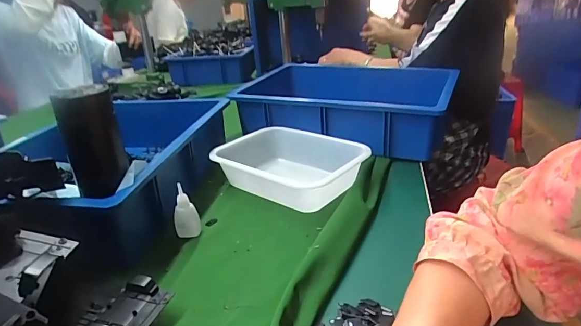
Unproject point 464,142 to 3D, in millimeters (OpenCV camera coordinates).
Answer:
(503, -59, 1132)

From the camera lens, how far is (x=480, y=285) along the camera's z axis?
307 millimetres

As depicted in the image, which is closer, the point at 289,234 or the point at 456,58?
the point at 289,234

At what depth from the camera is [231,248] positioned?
0.532 m

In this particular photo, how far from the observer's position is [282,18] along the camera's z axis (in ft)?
4.280

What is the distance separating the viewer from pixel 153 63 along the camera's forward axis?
1580 mm

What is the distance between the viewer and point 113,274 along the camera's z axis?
484mm

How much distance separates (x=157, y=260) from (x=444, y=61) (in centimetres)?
88.2

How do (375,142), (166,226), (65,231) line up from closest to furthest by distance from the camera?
(65,231) < (166,226) < (375,142)

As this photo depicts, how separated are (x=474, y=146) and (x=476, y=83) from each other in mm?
178

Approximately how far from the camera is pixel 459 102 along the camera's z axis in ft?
3.590

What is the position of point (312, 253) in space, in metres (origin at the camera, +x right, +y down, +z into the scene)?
(0.026, 0.107, 0.460)

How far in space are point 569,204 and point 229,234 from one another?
0.414 metres

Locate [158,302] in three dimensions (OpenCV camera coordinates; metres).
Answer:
(-0.142, 0.150, 0.420)

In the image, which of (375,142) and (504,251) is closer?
(504,251)

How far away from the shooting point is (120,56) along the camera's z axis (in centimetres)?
165.3

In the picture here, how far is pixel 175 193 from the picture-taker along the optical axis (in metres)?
0.556

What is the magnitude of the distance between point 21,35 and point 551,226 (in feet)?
5.602

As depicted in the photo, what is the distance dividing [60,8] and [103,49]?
22.8 centimetres

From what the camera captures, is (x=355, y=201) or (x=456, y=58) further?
(x=456, y=58)

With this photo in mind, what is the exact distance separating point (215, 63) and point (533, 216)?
1.412 metres

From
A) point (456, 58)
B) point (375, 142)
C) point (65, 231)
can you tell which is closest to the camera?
point (65, 231)

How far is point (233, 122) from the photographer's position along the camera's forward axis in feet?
2.904
